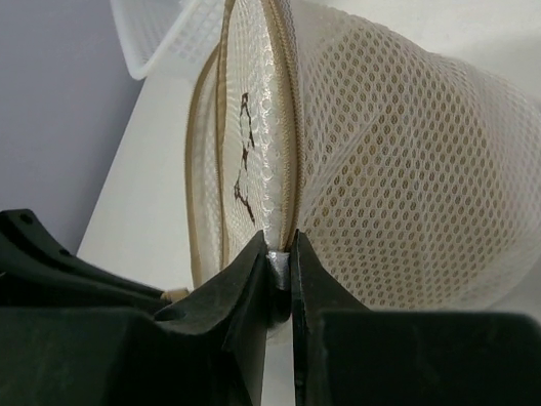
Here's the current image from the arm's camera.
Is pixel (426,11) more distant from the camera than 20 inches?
no
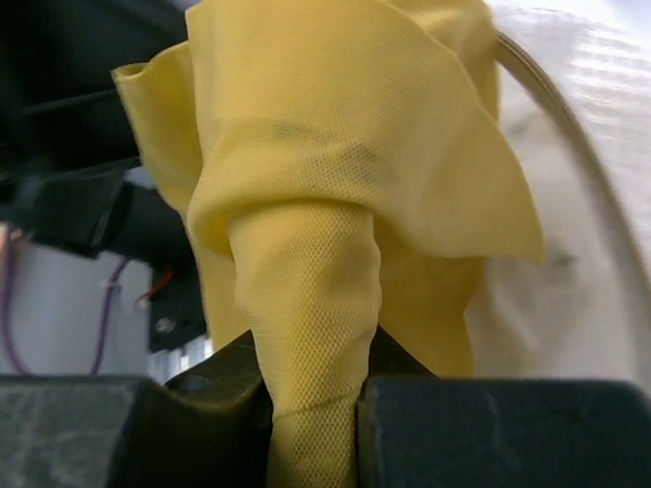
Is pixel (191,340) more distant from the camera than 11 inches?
yes
